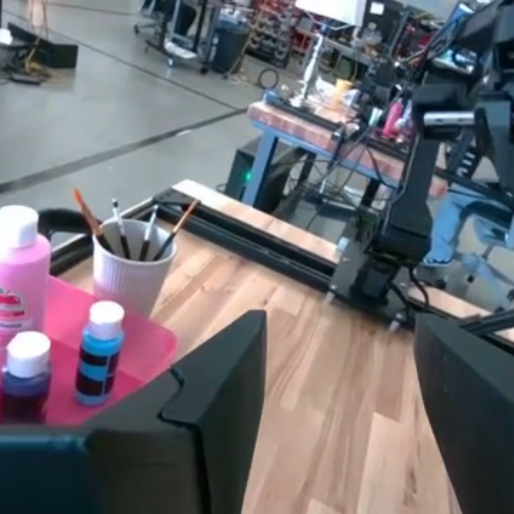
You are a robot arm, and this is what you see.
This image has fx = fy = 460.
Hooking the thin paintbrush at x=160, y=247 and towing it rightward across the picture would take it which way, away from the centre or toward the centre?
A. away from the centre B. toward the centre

B

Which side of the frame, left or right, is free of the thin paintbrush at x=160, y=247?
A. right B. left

A

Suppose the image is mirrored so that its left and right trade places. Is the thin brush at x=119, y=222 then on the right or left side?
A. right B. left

A

